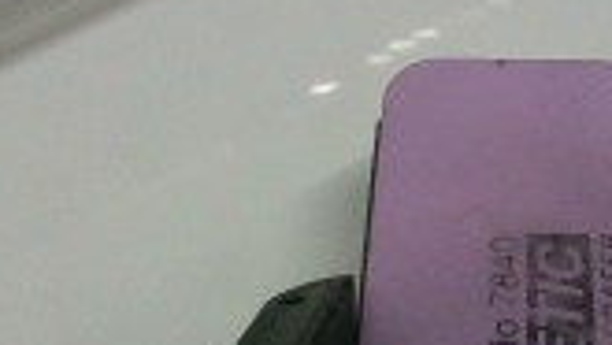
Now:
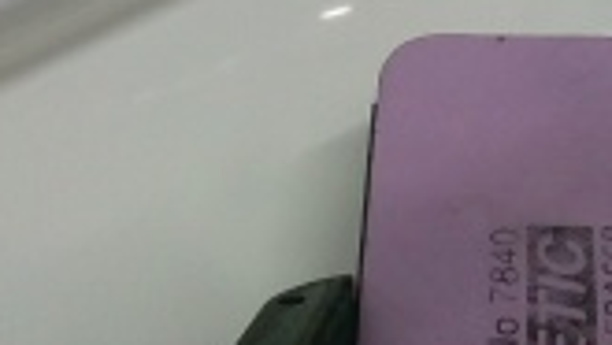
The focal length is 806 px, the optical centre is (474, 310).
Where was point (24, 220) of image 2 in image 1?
[169, 101]
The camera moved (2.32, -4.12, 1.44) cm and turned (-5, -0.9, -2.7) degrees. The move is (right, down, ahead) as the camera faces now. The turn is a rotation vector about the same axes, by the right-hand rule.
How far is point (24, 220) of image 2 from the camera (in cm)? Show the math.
Match in image 1: (169, 101)
Lens distortion: small
With the camera's turn undone = (169, 101) rotated by (5, 0.9, 2.7) degrees = (187, 11)
Shift in y = 11 - 220 = -209 px
Pixels from centre = 11 - 310 = -299 px
Depth = (focal length * move down - pixels from centre * move ahead) / shift = (806 * (-4.12) - (-299) * 1.44) / (-209) = (-3320.72 - (-430.56)) / (-209) = -2890.16 / (-209) = 13.8 cm
